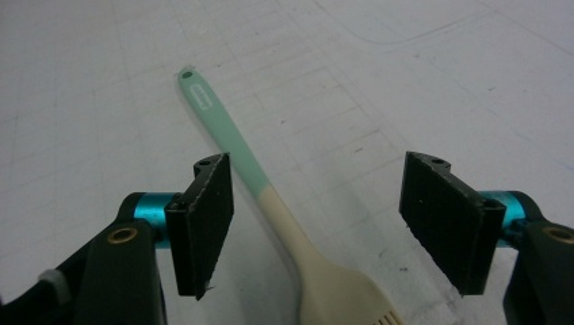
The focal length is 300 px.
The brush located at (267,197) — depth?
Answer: 14 centimeters
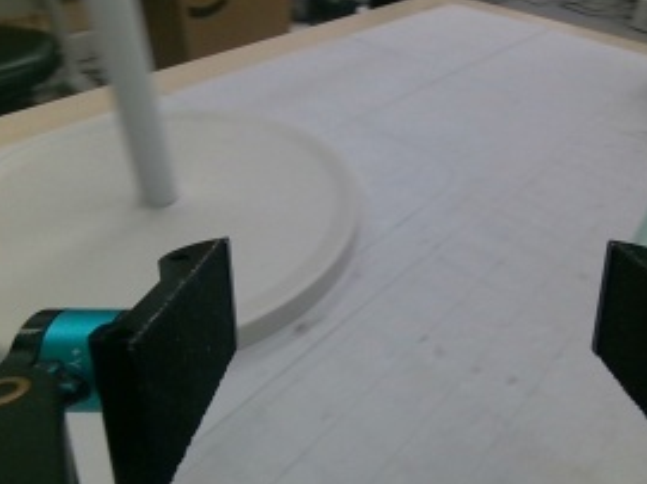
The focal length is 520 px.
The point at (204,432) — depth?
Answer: 19 centimeters
